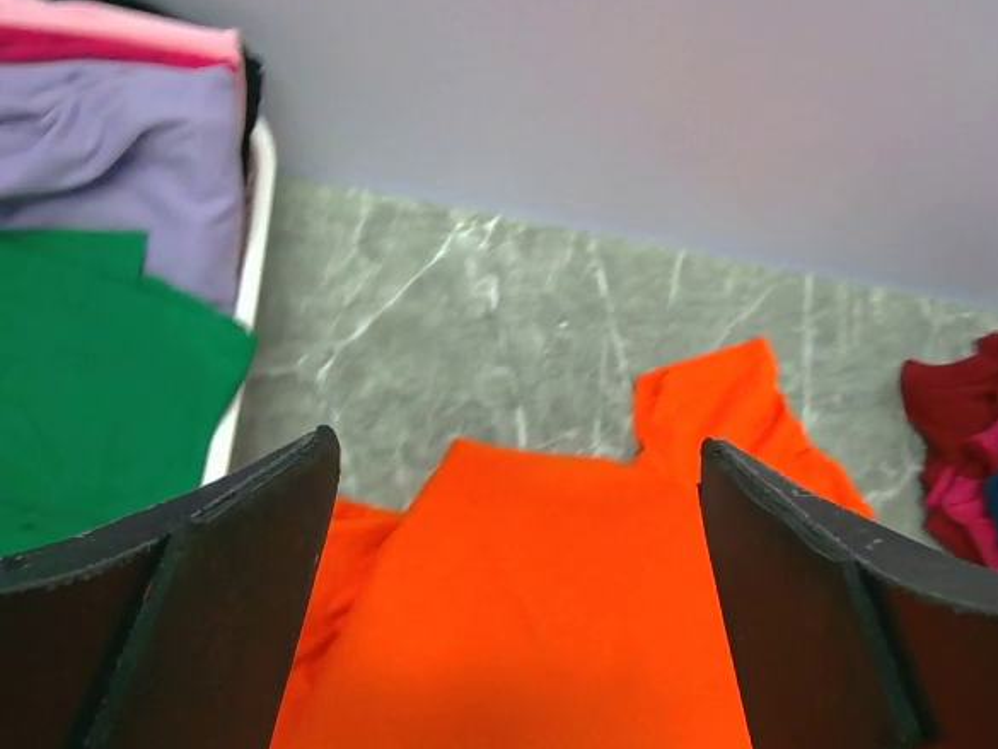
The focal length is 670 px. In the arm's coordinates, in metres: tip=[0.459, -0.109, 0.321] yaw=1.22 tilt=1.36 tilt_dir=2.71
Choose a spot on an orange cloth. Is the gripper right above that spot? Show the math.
Orange cloth: at (533, 630)
Where the gripper would land: (347, 604)
Offset right in the image ≈ 0.121 m
Offset up in the image ≈ -0.008 m
Image right, in the arm's axes = (cos(yaw), sin(yaw)) = (cos(1.22), sin(1.22)) = (0.344, 0.939)
Image up, in the arm's axes = (-sin(yaw), cos(yaw)) = (-0.939, 0.344)
Move = offset right × image right + offset up × image up = 0.121 × (0.344, 0.939) + (-0.008) × (-0.939, 0.344) = (0.049, 0.111) m
Goal = tip + move = (0.459, -0.109) + (0.049, 0.111) = (0.508, 0.002) m
Distance to move = √(0.049² + 0.111²) = 0.121 m
Lined up (within 0.02 m)? 0.121 ≥ 0.02, so no
